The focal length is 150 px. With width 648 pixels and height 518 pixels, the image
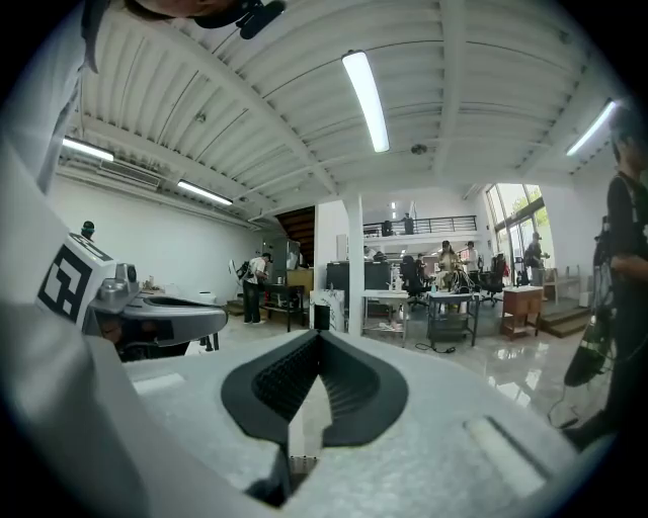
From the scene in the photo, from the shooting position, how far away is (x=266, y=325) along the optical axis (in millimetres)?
2821

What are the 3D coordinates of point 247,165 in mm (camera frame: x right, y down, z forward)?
(-1234, -1523, 2211)

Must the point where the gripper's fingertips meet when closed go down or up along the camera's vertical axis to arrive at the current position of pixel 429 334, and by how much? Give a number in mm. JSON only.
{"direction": "down", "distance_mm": 1157}

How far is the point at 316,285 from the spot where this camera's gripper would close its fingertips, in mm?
3023

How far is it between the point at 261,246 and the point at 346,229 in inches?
118.60

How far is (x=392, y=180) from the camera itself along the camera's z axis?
7.991 ft

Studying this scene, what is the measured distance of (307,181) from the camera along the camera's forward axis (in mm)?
2792

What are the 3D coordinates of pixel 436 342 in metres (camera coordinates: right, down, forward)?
(1.733, 1.299, 1.781)

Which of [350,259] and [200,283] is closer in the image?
[350,259]

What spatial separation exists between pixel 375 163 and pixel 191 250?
14.307 ft

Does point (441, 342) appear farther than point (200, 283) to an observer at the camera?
No

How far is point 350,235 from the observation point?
2658 millimetres

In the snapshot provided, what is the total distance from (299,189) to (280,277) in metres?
1.92

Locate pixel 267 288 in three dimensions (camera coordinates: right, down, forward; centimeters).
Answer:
(-102.6, 64.0, 282.8)

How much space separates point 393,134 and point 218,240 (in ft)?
14.83

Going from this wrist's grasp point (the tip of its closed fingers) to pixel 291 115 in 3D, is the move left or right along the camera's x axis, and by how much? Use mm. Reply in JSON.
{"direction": "left", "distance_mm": 334}

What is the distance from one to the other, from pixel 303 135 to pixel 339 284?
101.20 inches

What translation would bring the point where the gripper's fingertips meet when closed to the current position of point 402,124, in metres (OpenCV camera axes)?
(0.998, -1.648, 1.282)

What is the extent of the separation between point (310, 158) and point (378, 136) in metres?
1.01

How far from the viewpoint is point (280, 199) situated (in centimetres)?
346.6

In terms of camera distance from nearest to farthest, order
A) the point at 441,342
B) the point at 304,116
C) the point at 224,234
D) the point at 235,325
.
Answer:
the point at 304,116, the point at 441,342, the point at 235,325, the point at 224,234

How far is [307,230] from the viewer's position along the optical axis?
4.26 m

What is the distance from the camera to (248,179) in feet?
8.59

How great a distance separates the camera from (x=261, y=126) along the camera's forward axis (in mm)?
1491

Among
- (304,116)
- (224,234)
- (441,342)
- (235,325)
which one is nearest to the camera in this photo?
(304,116)

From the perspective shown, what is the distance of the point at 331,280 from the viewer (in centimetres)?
304.6

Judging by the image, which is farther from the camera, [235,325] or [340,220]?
[340,220]
